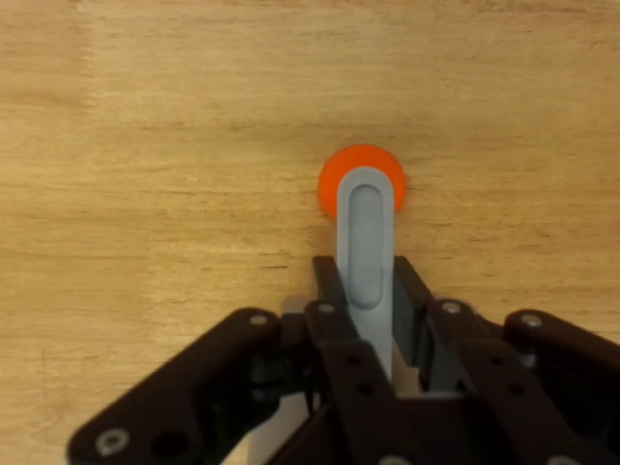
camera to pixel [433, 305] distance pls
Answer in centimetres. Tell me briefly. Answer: I'd estimate 13.3 cm.
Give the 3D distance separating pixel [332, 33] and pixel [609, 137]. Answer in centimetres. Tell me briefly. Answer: About 13.4 cm.
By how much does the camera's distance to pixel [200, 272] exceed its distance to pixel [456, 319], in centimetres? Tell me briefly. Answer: My estimate is 9.0 cm.
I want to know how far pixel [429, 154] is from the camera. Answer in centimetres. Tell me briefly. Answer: The depth is 21.9 cm.
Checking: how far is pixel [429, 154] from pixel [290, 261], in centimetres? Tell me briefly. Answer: Roughly 8.0 cm.
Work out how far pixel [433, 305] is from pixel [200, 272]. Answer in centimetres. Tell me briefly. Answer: I get 11.8 cm.
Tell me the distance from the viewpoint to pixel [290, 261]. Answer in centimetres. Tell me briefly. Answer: Estimated at 21.9 cm.
